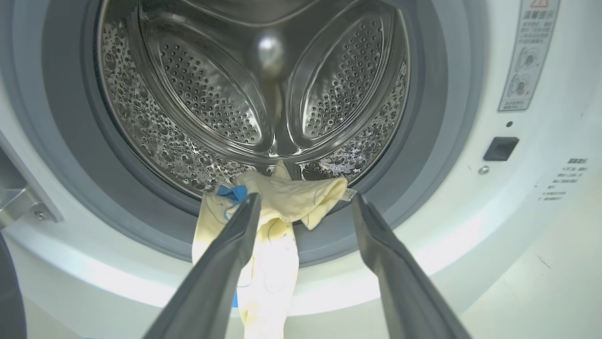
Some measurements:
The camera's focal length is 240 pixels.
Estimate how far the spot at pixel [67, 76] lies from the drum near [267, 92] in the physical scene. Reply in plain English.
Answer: It's about 38.0 cm.
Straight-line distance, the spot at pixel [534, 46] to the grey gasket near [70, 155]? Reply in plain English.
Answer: Estimated: 33.5 cm.
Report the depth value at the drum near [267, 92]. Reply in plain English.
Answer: Around 52.3 cm.
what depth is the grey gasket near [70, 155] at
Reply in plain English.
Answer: About 18.0 cm from the camera.
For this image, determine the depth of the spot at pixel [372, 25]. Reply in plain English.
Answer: Depth: 43.8 cm.
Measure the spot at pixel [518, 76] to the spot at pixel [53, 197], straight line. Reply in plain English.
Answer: Straight line: 37.5 cm.
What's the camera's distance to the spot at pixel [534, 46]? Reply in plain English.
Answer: About 14.5 cm from the camera.
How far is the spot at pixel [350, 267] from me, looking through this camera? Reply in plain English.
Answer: The camera is 29.4 cm from the spot at pixel [350, 267].
